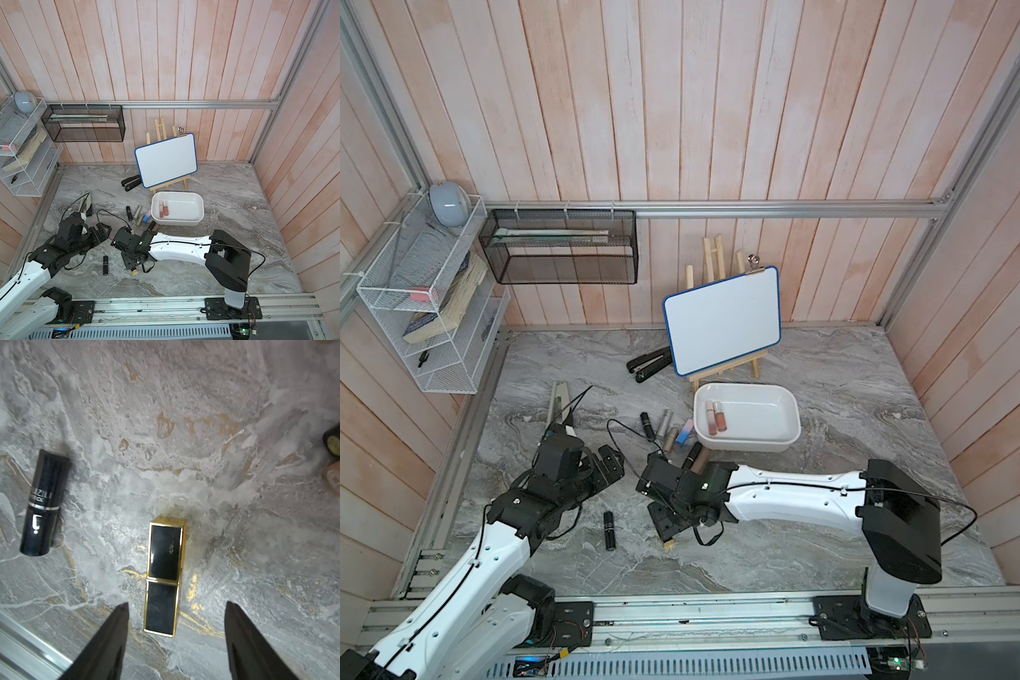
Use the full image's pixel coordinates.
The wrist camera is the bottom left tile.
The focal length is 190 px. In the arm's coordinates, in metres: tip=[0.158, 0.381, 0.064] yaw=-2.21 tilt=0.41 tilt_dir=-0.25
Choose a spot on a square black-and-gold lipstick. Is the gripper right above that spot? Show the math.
Square black-and-gold lipstick: pixel (166, 575)
Going straight down, the gripper lands at: (196, 573)
Offset right in the picture ≈ -0.018 m
Offset up in the picture ≈ 0.006 m
Picture right, in the arm's axes = (cos(yaw), sin(yaw)) = (cos(-2.21), sin(-2.21)) = (-0.597, -0.803)
Picture up, in the arm's axes = (-sin(yaw), cos(yaw)) = (0.803, -0.597)
Move = offset right × picture right + offset up × picture up = -0.018 × (-0.597, -0.803) + 0.006 × (0.803, -0.597) = (0.016, 0.011) m
Goal = tip + move = (0.158, 0.381) + (0.016, 0.011) = (0.174, 0.392) m
Length of the move = √(0.016² + 0.011²) = 0.019 m
Lined up (within 0.02 m)? 0.019 < 0.02, so yes
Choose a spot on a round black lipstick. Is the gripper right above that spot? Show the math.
Round black lipstick: pixel (44, 502)
Going straight down, the gripper lands at: (196, 573)
Offset right in the picture ≈ -0.111 m
Offset up in the picture ≈ 0.051 m
Picture right, in the arm's axes = (cos(yaw), sin(yaw)) = (cos(-2.21), sin(-2.21)) = (-0.597, -0.803)
Picture up, in the arm's axes = (-sin(yaw), cos(yaw)) = (0.803, -0.597)
Move = offset right × picture right + offset up × picture up = -0.111 × (-0.597, -0.803) + 0.051 × (0.803, -0.597) = (0.107, 0.059) m
Goal = tip + move = (0.158, 0.381) + (0.107, 0.059) = (0.265, 0.440) m
Length of the move = √(0.107² + 0.059²) = 0.122 m
Lined up (within 0.02 m)? 0.122 ≥ 0.02, so no
